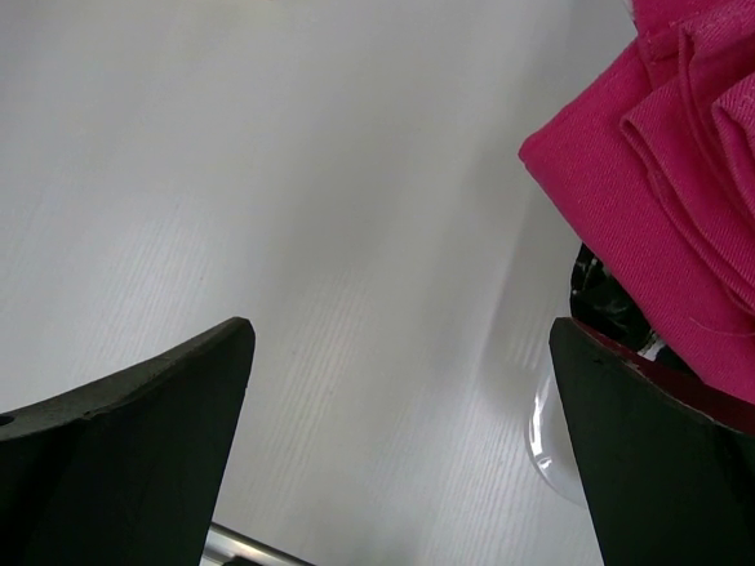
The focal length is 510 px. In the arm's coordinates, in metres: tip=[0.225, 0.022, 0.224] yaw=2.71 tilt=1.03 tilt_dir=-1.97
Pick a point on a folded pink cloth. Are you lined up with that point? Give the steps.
Folded pink cloth: pixel (697, 205)
Going straight down, the gripper lands at: (419, 337)
Error right in the image: about 0.117 m
Error up in the image: about 0.052 m
Image right, in the arm's axes = (cos(yaw), sin(yaw)) = (cos(2.71), sin(2.71)) = (-0.908, 0.418)
Image up, in the arm's axes = (-sin(yaw), cos(yaw)) = (-0.418, -0.908)
Move = error right * image right + error up * image up = 0.117 * (-0.908, 0.418) + 0.052 * (-0.418, -0.908) = (-0.128, 0.002) m
Target = tip + move = (0.225, 0.022) + (-0.128, 0.002) = (0.097, 0.024) m
Distance to move = sqrt((-0.128)^2 + 0.002^2) = 0.128 m
Lined up (within 0.02 m)? 0.128 >= 0.02, so no
